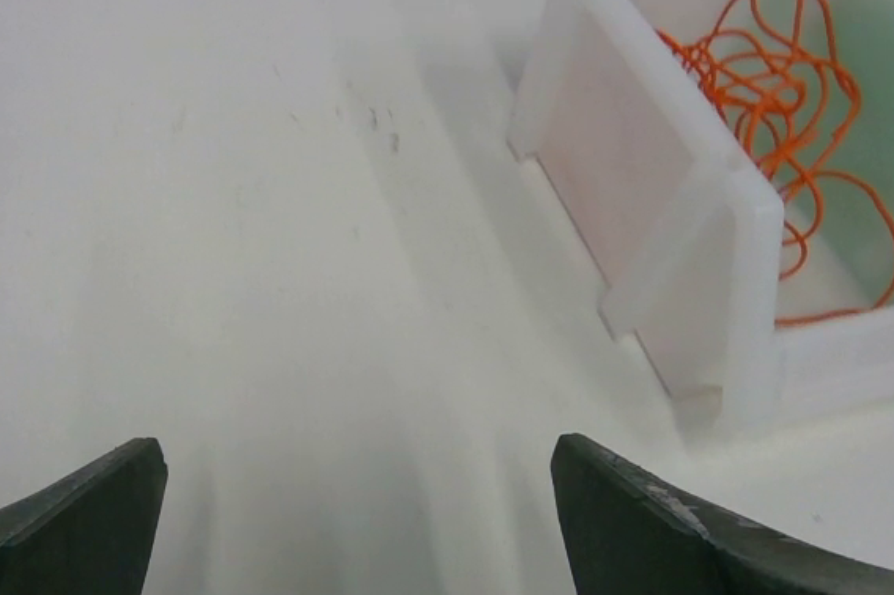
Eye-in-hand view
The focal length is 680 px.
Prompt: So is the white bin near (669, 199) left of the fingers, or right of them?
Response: Right.

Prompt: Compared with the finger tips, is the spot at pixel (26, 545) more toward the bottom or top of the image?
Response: Bottom.

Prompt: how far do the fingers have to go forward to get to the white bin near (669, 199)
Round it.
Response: 3 in.

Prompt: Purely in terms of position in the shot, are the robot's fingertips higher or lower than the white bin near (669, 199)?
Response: Lower.

